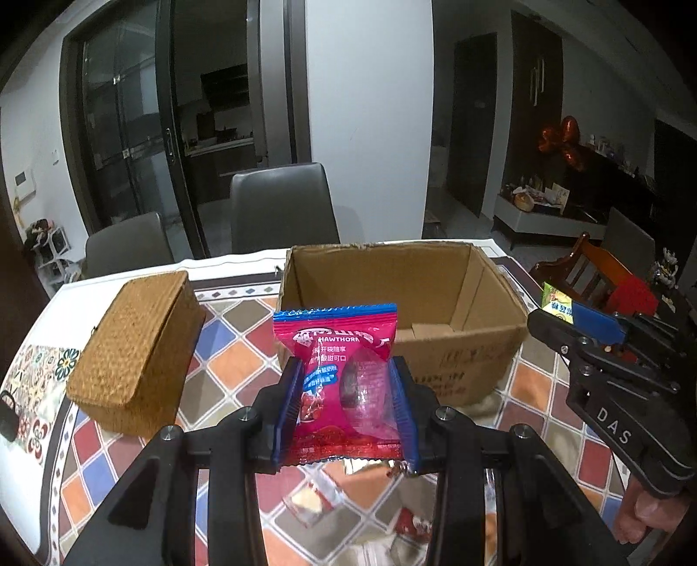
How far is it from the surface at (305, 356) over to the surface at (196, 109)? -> 3894 mm
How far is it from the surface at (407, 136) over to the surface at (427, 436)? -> 1359 mm
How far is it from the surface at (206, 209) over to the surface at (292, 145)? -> 2316 mm
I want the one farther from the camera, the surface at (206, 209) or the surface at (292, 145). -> the surface at (206, 209)
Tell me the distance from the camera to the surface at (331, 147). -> 1126 mm
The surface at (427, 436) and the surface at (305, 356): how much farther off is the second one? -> 46 mm
